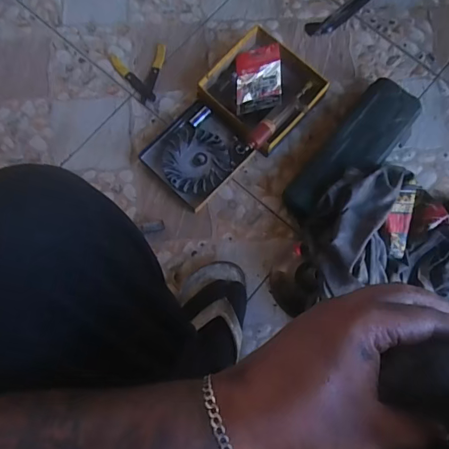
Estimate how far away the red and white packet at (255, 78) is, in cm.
73.0
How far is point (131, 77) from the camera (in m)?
0.77
